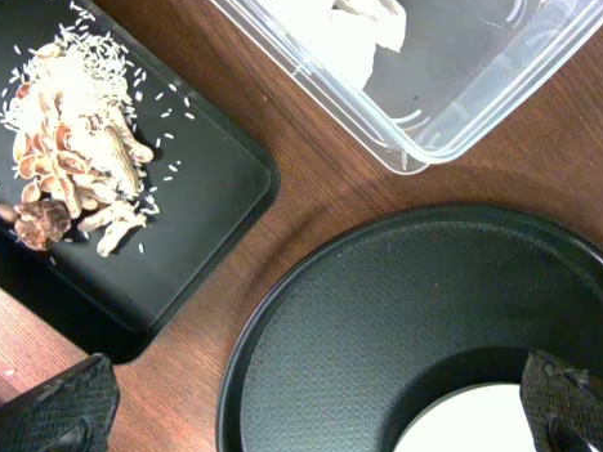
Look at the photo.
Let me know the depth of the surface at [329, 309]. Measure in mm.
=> 328 millimetres.
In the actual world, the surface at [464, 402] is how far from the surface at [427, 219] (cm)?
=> 15.4 centimetres.
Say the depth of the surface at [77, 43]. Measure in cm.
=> 30.3 centimetres.
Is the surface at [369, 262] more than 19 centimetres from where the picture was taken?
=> Yes.
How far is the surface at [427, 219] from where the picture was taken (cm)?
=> 31.2 centimetres.
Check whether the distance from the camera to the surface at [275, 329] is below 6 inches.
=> No.
